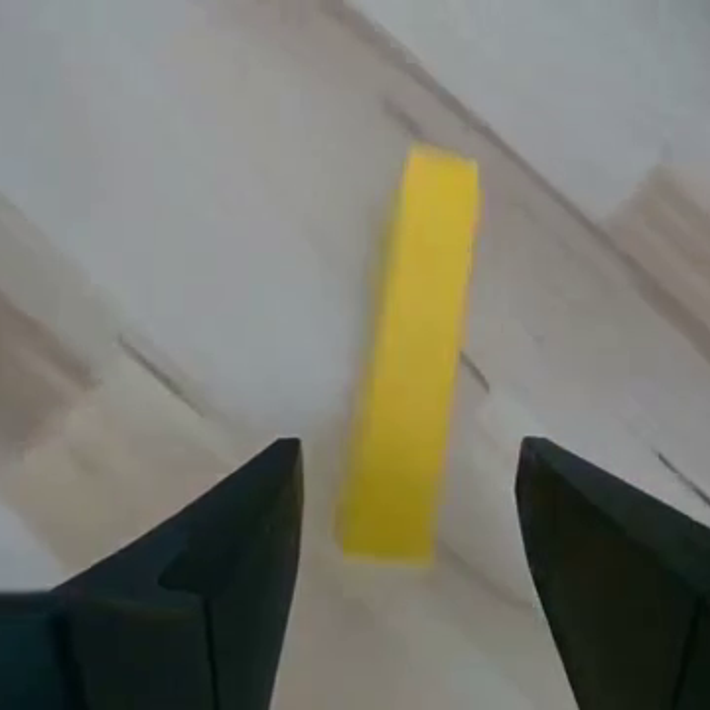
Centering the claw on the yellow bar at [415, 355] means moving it 0.000 m right and 0.017 m up.
